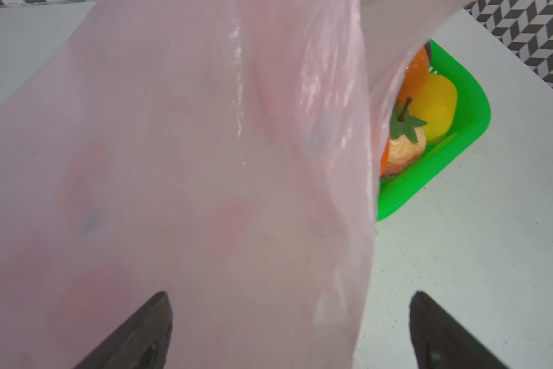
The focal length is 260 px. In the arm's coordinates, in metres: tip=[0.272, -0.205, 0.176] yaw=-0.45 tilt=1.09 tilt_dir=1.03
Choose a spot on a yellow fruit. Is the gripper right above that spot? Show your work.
Yellow fruit: at (434, 103)
Going straight down, the gripper lands at: (249, 335)
Gap right in the picture ~ 0.163 m
Gap up in the picture ~ 0.176 m
Picture right, in the arm's axes = (cos(yaw), sin(yaw)) = (cos(-0.45), sin(-0.45)) = (0.900, -0.435)
Picture up, in the arm's axes = (-sin(yaw), cos(yaw)) = (0.435, 0.900)
Move = gap right * picture right + gap up * picture up = 0.163 * (0.900, -0.435) + 0.176 * (0.435, 0.900) = (0.223, 0.087) m
Target = tip + move = (0.272, -0.205) + (0.223, 0.087) = (0.495, -0.118) m
Length of the move = sqrt(0.223**2 + 0.087**2) = 0.239 m
Lined up (within 0.02 m)? 0.239 >= 0.02, so no
